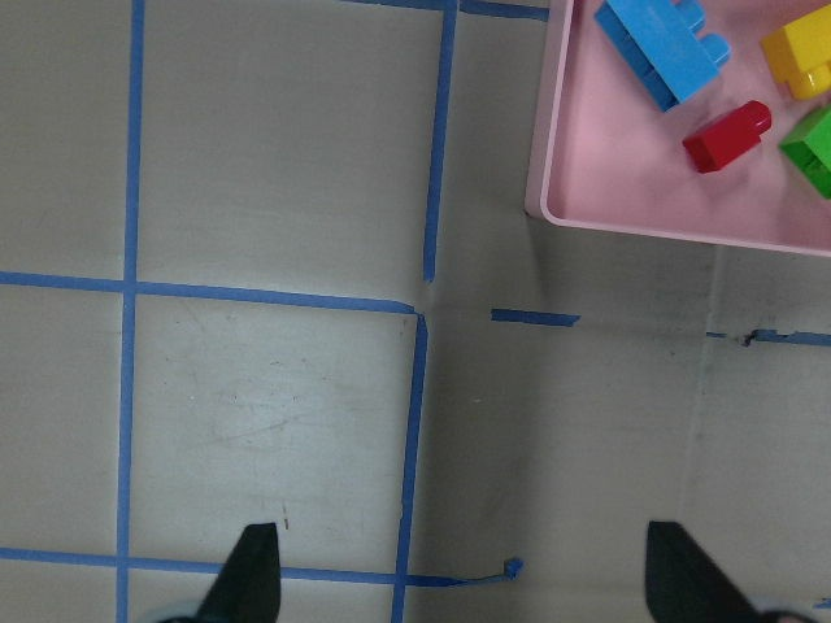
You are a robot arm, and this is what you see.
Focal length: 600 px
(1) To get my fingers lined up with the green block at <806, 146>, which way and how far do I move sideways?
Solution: right by 27.9 cm
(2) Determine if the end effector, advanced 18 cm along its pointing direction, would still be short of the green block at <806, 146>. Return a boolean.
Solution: true
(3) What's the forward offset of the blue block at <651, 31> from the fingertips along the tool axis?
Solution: 30.5 cm
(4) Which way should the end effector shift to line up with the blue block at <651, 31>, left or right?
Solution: right
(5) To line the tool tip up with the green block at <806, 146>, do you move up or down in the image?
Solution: up
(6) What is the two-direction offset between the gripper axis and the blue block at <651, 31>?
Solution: right by 15.4 cm; up by 23.0 cm
